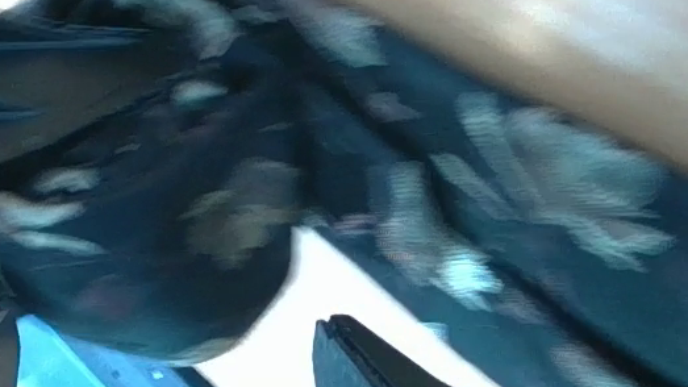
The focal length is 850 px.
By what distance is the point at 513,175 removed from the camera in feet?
0.467

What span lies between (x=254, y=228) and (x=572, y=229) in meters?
0.060

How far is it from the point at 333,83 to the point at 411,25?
2.1 cm

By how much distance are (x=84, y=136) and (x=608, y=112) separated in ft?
0.299

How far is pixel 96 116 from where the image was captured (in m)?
0.157

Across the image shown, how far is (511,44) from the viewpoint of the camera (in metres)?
0.136

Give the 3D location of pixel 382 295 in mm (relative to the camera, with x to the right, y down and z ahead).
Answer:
(8, 24, 207)

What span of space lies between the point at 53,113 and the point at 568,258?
0.095 meters

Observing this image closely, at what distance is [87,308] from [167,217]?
0.076ft

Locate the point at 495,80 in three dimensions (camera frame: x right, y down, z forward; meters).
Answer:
(0.023, -0.017, 0.141)

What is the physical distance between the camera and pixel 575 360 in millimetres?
156

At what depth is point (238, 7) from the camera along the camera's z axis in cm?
16.9

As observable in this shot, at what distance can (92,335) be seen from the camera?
15.9 centimetres

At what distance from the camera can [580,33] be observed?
0.126 metres

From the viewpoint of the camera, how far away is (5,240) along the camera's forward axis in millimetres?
148

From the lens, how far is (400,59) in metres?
0.146

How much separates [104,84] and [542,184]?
83 mm

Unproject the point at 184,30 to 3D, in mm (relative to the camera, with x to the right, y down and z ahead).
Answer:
(-33, -33, 173)
